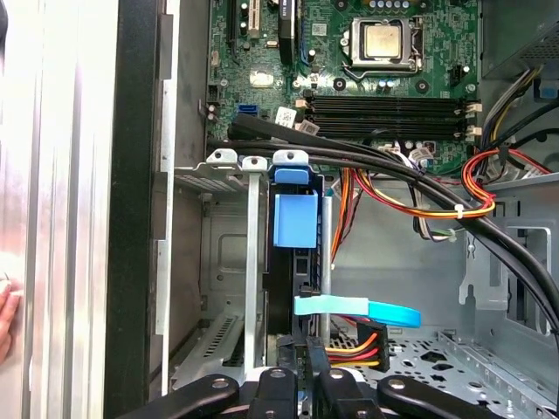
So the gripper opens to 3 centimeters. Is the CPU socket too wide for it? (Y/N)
Y
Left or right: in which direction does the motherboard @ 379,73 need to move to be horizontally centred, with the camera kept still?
left
